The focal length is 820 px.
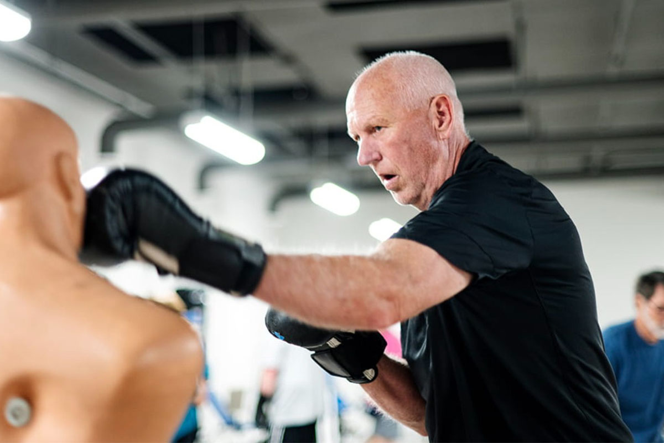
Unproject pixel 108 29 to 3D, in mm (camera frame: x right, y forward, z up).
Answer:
(-2226, 8211, 1912)

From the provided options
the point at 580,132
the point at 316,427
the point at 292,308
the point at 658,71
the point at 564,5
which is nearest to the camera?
the point at 292,308

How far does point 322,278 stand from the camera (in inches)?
54.5

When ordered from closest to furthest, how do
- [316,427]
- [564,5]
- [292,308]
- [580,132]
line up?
[292,308], [316,427], [564,5], [580,132]

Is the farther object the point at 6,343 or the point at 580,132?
the point at 580,132

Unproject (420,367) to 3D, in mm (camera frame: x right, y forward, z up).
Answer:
(205, 1905, -339)

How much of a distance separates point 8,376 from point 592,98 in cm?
875

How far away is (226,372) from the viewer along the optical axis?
1223cm

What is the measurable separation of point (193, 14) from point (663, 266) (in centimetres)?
927

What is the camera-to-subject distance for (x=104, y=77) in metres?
9.46

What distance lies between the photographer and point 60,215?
113 cm

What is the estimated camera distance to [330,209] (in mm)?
10836

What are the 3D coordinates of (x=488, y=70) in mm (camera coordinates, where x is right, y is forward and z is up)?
(1744, 9188, 1682)

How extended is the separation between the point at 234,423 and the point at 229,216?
416cm

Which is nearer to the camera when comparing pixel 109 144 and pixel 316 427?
pixel 316 427

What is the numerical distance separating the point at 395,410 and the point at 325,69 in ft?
24.2

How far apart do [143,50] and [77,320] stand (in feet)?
26.6

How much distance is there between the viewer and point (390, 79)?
6.02 ft

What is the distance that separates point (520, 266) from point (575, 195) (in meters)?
12.8

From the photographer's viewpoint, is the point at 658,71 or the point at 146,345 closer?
the point at 146,345

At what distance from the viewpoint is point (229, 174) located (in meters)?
13.1

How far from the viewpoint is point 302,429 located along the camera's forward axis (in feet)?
18.4

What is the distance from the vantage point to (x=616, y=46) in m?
8.38
